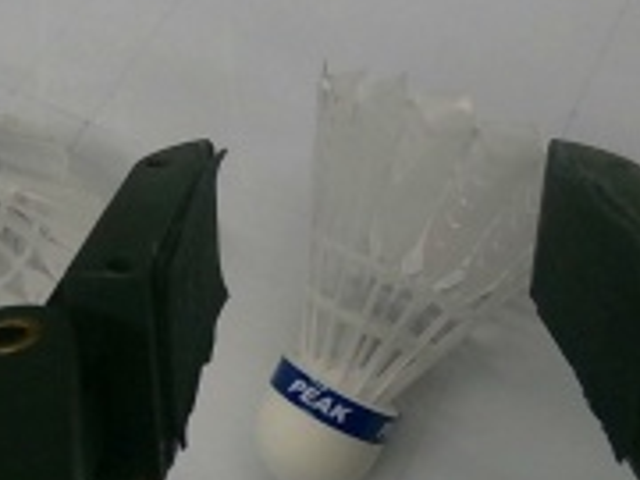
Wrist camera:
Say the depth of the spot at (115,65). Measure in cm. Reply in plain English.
In this image, the depth of the spot at (115,65) is roughly 22.4 centimetres.
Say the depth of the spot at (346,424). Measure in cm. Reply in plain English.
In this image, the depth of the spot at (346,424) is roughly 14.6 centimetres.
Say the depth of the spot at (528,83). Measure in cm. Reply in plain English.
In this image, the depth of the spot at (528,83) is roughly 19.6 centimetres.
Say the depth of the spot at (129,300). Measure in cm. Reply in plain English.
In this image, the depth of the spot at (129,300) is roughly 7.4 centimetres.
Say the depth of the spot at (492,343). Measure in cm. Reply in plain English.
In this image, the depth of the spot at (492,343) is roughly 17.0 centimetres.
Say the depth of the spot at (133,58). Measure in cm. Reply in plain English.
In this image, the depth of the spot at (133,58) is roughly 22.4 centimetres.
